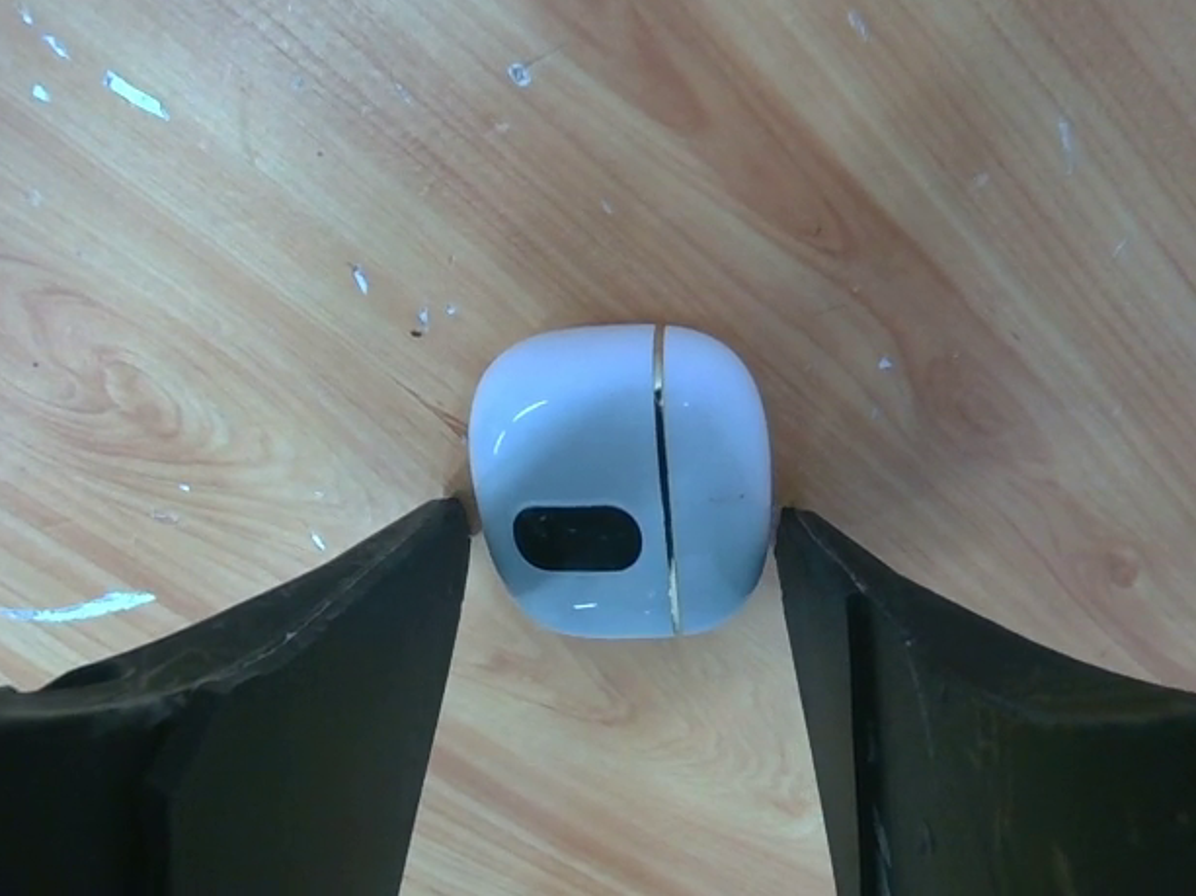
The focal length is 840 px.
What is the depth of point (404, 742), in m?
0.108
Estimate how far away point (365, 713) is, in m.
0.093
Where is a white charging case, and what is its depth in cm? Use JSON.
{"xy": [619, 455], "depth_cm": 12.3}
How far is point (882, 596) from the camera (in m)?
0.098
